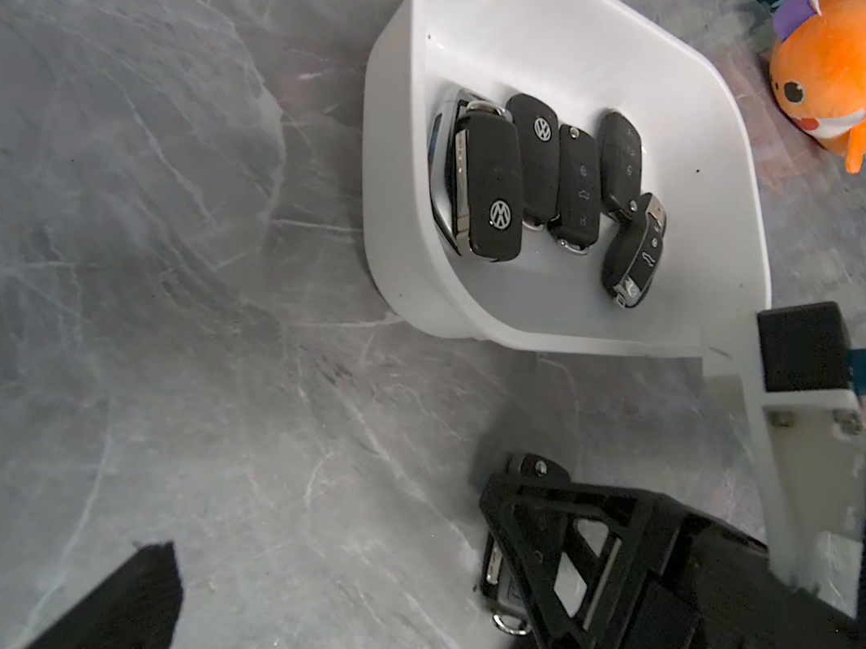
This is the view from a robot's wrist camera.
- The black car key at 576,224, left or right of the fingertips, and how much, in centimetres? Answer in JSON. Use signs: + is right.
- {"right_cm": 6.6}
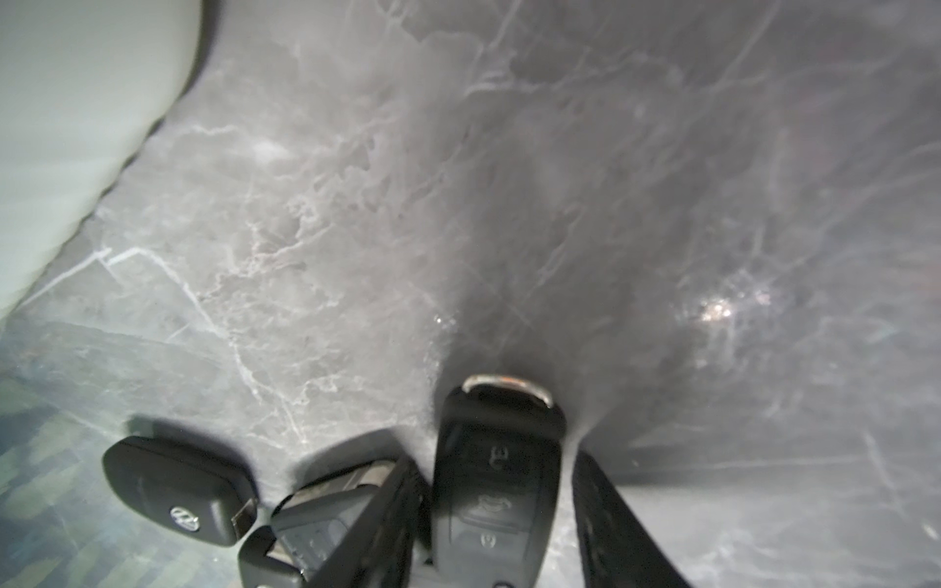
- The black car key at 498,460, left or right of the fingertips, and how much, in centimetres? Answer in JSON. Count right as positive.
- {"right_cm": 0.3}
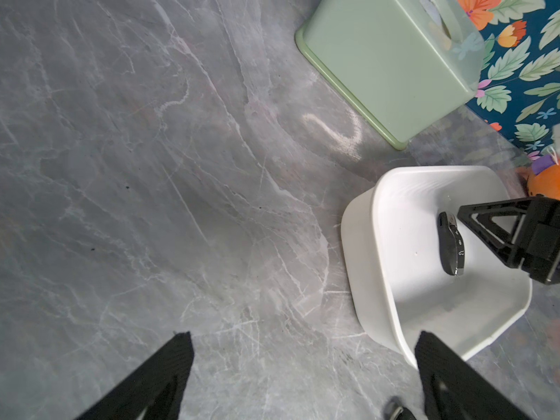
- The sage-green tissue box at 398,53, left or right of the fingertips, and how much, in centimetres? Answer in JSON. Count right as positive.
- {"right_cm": 8.9}
